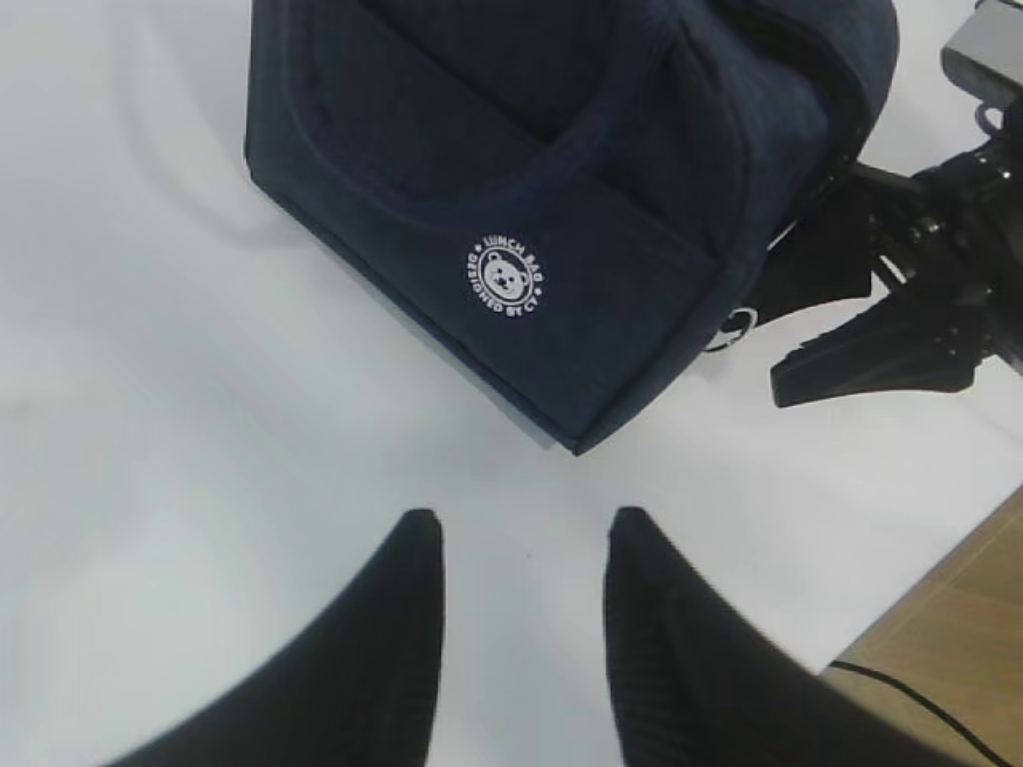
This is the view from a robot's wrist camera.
> In the real world, how wide is the small white round logo at x=505, y=278?
[A] 1.3 inches [B] 0.6 inches
[A]
> Estimate how far from the lens the handle at x=534, y=182 is.
[A] 5.7 inches [B] 3.2 inches [C] 10.1 inches [D] 1.8 inches
[C]
> Distance of the small white round logo at x=505, y=278 from the lens?
[A] 7.2 inches [B] 31.6 inches [C] 11.8 inches [D] 19.3 inches
[C]
